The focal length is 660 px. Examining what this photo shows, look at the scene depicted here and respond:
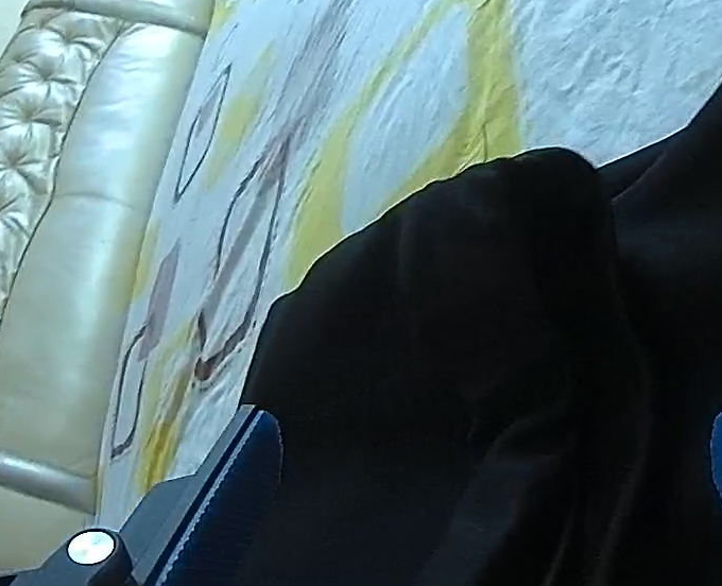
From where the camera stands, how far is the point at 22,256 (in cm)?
128.3

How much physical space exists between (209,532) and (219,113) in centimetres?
108.8

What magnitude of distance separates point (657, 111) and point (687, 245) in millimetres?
79

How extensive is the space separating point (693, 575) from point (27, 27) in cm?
196.9

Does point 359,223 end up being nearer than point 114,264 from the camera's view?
Yes

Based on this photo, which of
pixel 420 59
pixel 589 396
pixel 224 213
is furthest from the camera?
pixel 224 213

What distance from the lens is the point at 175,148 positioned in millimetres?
1452

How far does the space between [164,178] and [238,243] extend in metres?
0.867

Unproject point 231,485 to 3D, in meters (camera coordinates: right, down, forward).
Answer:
(-0.021, 0.031, 0.100)

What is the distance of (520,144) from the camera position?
0.880 ft

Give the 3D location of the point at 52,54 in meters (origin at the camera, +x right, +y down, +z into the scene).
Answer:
(-0.860, -0.603, 1.533)

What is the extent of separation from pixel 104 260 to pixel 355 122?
102.9 centimetres

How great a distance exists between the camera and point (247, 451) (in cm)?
10.7

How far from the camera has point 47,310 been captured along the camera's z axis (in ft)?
4.075

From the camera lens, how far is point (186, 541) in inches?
3.34

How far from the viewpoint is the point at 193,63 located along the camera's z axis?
1635mm

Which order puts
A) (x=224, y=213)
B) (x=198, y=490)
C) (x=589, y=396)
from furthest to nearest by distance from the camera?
(x=224, y=213) > (x=589, y=396) > (x=198, y=490)

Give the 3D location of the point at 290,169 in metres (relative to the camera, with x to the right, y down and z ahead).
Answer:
(-0.065, -0.110, 0.579)

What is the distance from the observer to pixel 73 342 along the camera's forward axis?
4.030 feet

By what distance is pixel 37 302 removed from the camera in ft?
4.087

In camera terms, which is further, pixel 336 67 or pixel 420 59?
pixel 336 67

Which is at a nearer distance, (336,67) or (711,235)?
(711,235)

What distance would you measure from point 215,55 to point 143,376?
77.2 cm
